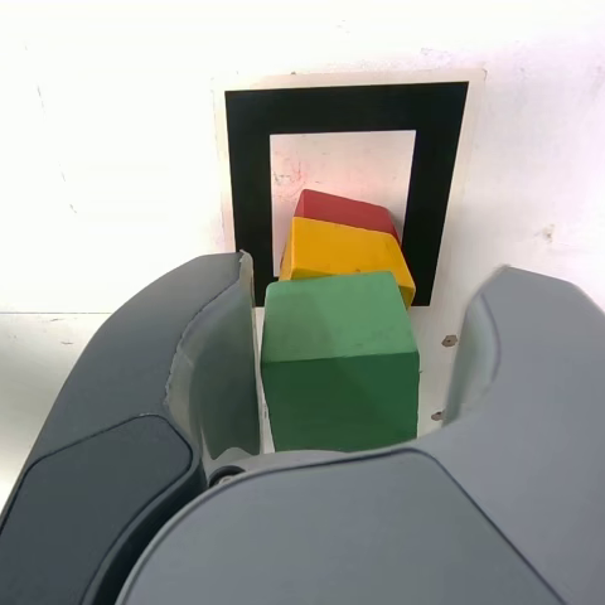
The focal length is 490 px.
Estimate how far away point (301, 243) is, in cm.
17.7
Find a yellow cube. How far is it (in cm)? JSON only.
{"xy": [323, 248], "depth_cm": 17.8}
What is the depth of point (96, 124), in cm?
21.3
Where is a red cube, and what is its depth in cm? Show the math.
Location: (318, 207)
Endpoints: (299, 200), (394, 226)
Apparent span = √((394 − 299)² + (226 − 200)²) = 98 px
Actual span ≈ 4.3 cm
Depth = focal length × actual span ÷ apparent span = 490 × 4.3 ÷ 98 = 21.5 cm
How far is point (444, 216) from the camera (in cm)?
22.5
